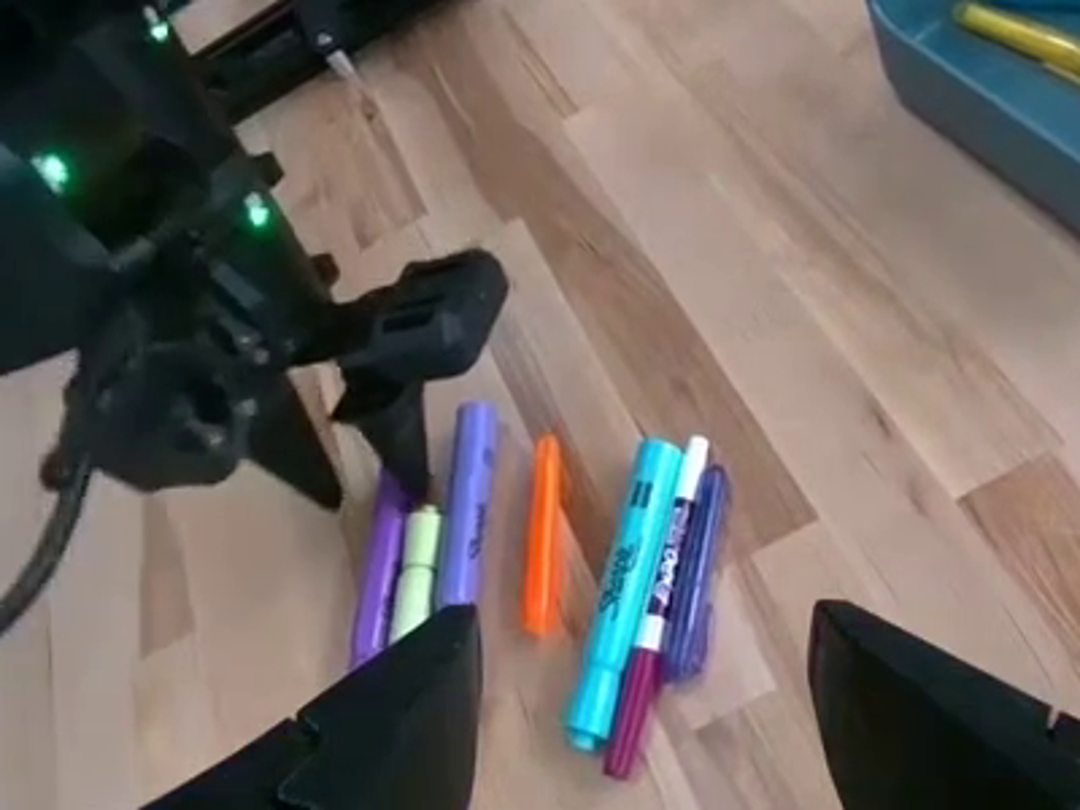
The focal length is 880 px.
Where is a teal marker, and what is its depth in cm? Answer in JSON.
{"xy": [625, 581], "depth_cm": 33.0}
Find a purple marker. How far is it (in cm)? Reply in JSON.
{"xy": [476, 422], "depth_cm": 39.0}
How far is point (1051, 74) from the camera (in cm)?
38.5
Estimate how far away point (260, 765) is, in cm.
6.6
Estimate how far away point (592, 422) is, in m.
0.387
